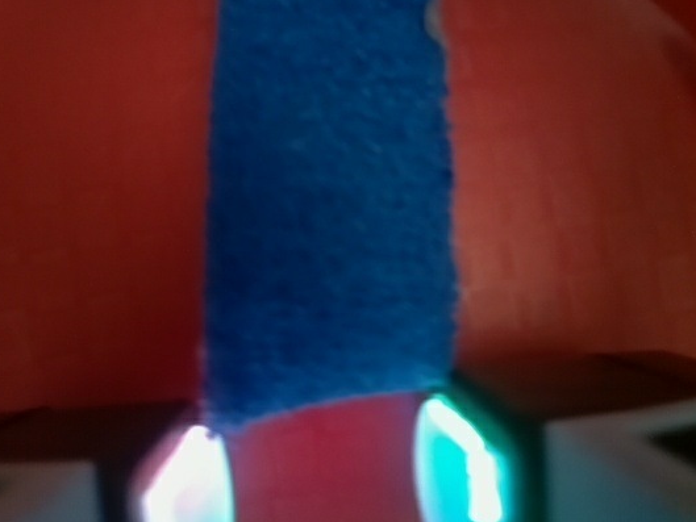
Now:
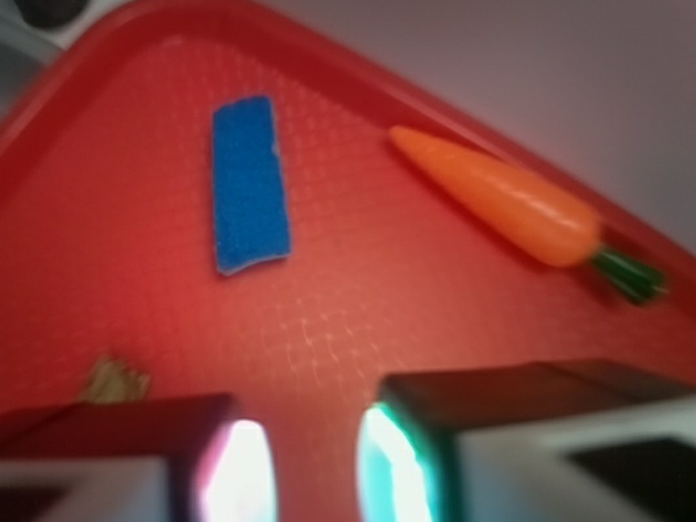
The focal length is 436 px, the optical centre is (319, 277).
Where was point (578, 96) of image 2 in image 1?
out of view
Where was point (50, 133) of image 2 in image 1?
out of view
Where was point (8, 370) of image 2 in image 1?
out of view
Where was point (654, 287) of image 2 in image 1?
out of view
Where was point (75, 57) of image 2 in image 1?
out of view
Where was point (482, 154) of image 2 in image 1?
out of view
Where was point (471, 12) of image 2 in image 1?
out of view
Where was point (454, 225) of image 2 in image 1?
out of view
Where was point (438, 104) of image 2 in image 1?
out of view
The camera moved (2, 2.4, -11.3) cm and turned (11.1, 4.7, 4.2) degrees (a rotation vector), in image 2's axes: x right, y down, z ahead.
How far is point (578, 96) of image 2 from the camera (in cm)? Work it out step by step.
Same point in image 1: out of view, so can't triangulate
Depth by eye ~ 21.5 cm
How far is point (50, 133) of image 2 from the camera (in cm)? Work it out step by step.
Same point in image 1: out of view, so can't triangulate
Depth by eye ~ 17.9 cm
